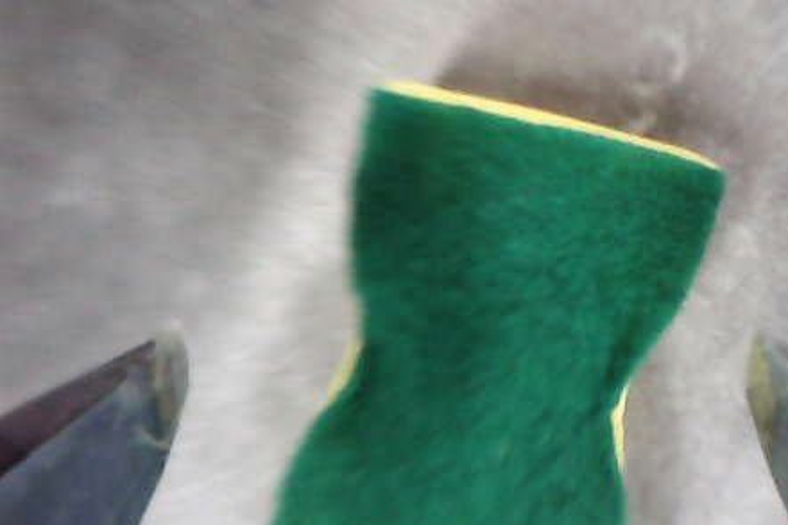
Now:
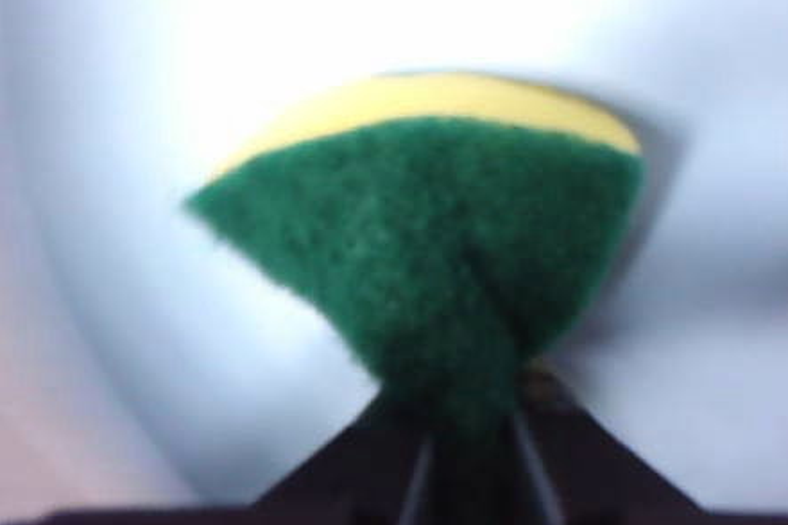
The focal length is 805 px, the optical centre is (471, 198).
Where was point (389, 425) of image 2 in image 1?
on the gripper
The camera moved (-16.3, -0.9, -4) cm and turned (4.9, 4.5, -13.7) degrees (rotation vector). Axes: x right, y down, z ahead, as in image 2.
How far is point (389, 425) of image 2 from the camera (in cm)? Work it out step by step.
In image 1: it moves with the camera, so can't triangulate
Depth ≈ 9.7 cm
